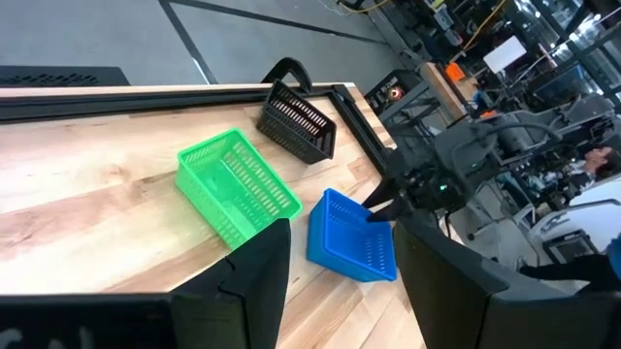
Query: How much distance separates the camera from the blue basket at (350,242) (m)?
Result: about 0.56 m
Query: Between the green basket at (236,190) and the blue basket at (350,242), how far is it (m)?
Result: about 0.22 m
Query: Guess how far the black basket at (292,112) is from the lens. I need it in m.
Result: about 0.64 m
